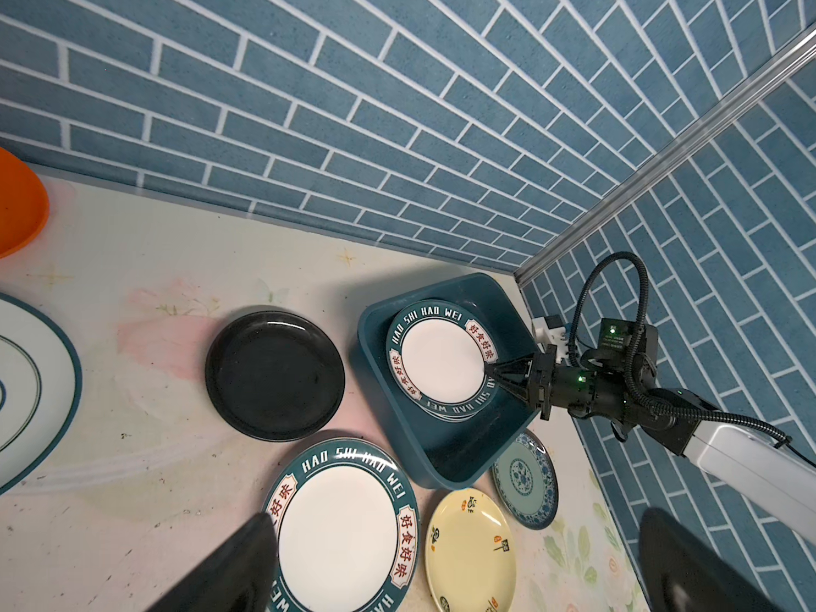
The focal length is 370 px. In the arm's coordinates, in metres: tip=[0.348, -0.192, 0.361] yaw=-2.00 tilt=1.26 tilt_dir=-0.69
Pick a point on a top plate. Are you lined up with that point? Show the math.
Top plate: pixel (32, 370)
Spot straight below the gripper: below the image
Offset right in the image: about -0.175 m
Offset up in the image: about 0.152 m
Image right, in the arm's axes = (cos(yaw), sin(yaw)) = (cos(-2.00), sin(-2.00)) = (-0.416, -0.909)
Image up, in the arm's axes = (-sin(yaw), cos(yaw)) = (0.909, -0.416)
Move = offset right * image right + offset up * image up = -0.175 * (-0.416, -0.909) + 0.152 * (0.909, -0.416) = (0.211, 0.096) m
New position = tip + move = (0.348, -0.192) + (0.211, 0.096) = (0.559, -0.096) m
Distance to move = sqrt(0.211^2 + 0.096^2) = 0.232 m
Lined up (within 0.02 m)? 0.232 >= 0.02, so no
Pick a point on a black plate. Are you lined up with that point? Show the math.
Black plate: pixel (274, 360)
Spot straight below the gripper: below the image
Offset right in the image: about 0.002 m
Offset up in the image: about 0.224 m
Image right, in the arm's axes = (cos(yaw), sin(yaw)) = (cos(-2.00), sin(-2.00)) = (-0.416, -0.909)
Image up, in the arm's axes = (-sin(yaw), cos(yaw)) = (0.909, -0.416)
Move = offset right * image right + offset up * image up = 0.002 * (-0.416, -0.909) + 0.224 * (0.909, -0.416) = (0.203, -0.095) m
New position = tip + move = (0.348, -0.192) + (0.203, -0.095) = (0.551, -0.287) m
Distance to move = sqrt(0.203^2 + (-0.095)^2) = 0.224 m
Lined up (within 0.02 m)? 0.224 >= 0.02, so no
